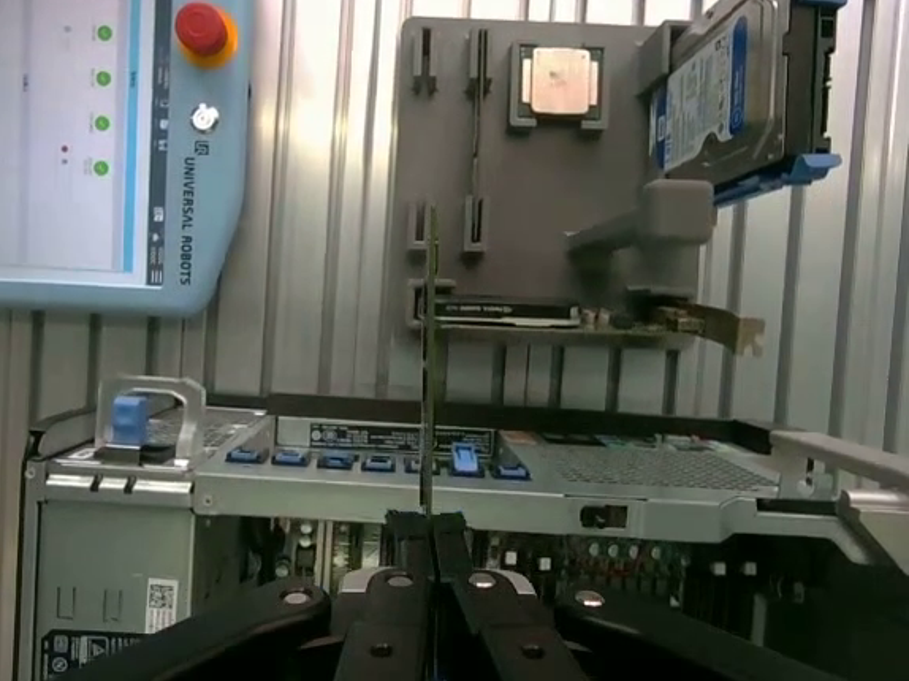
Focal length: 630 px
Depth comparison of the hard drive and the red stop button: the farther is the red stop button.
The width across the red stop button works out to 2.9 cm.
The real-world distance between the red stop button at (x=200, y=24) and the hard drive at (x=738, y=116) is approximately 30.0 cm.
